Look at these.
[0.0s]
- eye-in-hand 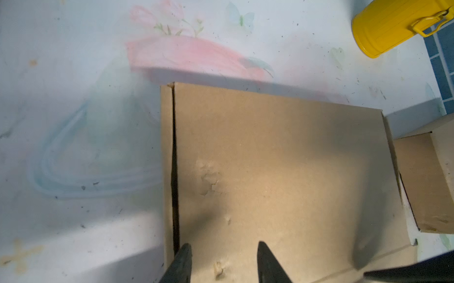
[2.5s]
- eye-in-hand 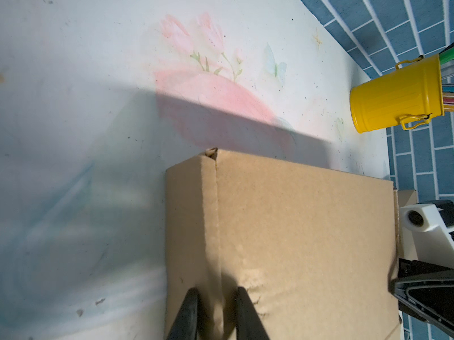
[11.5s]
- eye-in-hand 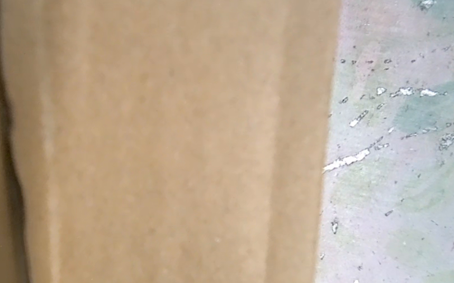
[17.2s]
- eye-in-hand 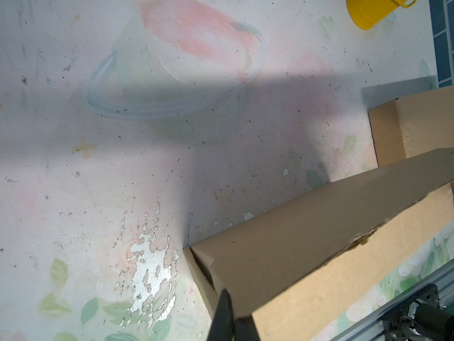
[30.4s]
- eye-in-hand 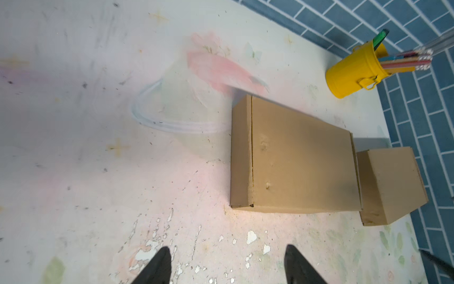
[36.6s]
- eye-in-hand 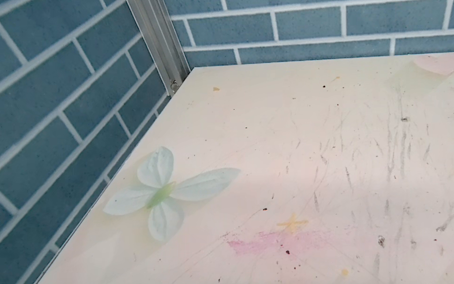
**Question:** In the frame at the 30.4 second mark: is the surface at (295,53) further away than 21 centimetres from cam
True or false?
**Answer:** True

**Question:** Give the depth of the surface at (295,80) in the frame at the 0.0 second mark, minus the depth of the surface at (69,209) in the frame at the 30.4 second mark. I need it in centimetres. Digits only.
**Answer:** 6.8

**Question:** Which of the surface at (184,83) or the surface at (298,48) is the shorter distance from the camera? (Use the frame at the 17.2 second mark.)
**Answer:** surface at (184,83)

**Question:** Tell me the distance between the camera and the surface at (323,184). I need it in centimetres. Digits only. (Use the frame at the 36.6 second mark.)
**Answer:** 25.0

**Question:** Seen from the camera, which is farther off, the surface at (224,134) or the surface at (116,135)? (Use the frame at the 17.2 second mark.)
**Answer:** surface at (224,134)

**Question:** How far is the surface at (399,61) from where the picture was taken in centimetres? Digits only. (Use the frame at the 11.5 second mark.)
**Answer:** 23.1

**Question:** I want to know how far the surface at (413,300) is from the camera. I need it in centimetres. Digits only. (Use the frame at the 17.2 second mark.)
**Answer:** 41.3

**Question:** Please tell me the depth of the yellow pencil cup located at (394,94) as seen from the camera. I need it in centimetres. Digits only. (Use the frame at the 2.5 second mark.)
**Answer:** 36.5

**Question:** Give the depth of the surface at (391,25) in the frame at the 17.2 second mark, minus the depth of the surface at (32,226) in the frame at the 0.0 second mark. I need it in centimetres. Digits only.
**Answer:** 35.2

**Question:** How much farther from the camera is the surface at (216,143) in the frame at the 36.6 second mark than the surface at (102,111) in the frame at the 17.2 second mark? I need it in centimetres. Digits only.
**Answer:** 8.9

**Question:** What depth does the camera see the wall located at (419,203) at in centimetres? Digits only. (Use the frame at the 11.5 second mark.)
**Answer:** 23.2

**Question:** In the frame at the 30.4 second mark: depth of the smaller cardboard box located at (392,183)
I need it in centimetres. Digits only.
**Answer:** 44.5

